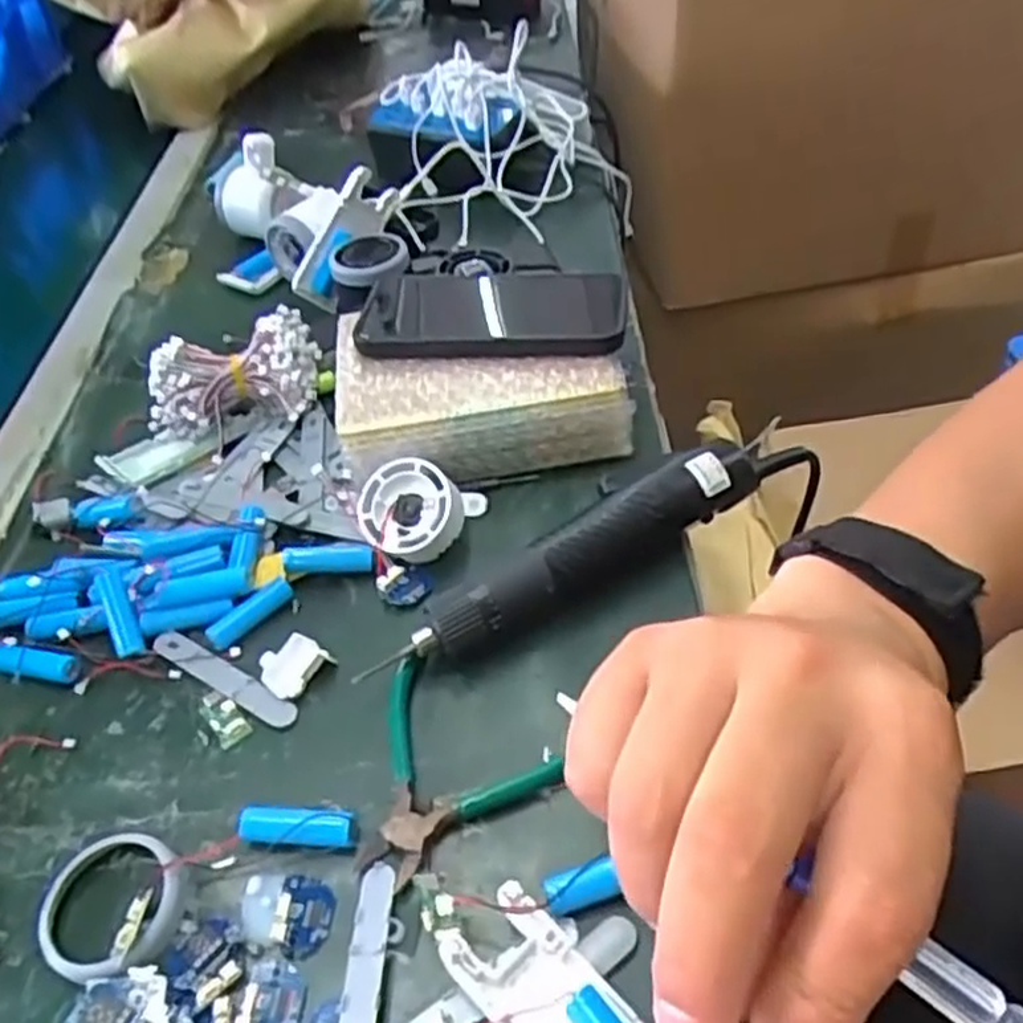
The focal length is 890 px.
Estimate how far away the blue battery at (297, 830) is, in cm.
38.8
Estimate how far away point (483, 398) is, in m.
0.537
